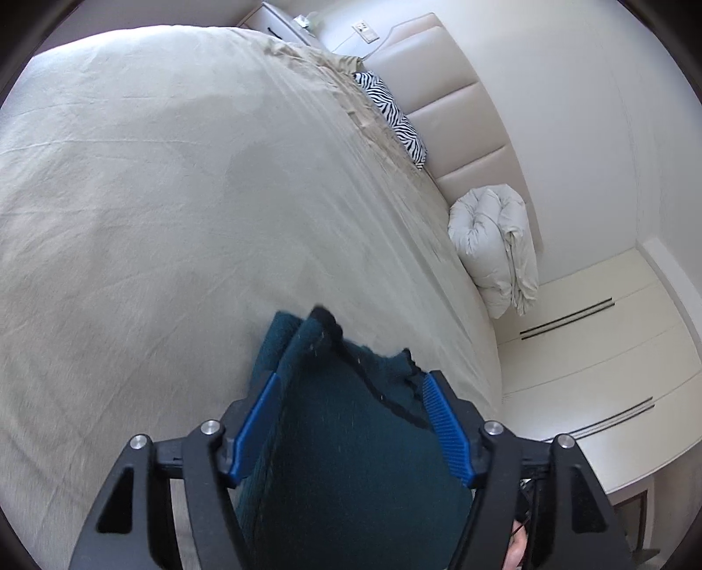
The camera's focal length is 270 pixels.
Length of the straight line joining the zebra-pattern pillow near (395, 114) and the white folded duvet near (496, 245)? Give it in cm. Number only.
Answer:
83.0
Find the depth of the padded headboard near (461, 114). Give it in cm. Number only.
Answer:
120.3
Tell which is farther away: the bed near (131, 197) or pixel (371, 208).
Answer:
pixel (371, 208)
Estimate the camera's range to the white folded duvet near (496, 245). Give it in cm. Number only.
Answer:
115.2
Which has more distance from the camera: the zebra-pattern pillow near (395, 114) or pixel (574, 240)?
Answer:
pixel (574, 240)
Which has the larger distance to the camera, pixel (345, 464) or pixel (170, 178)?
Answer:
pixel (345, 464)
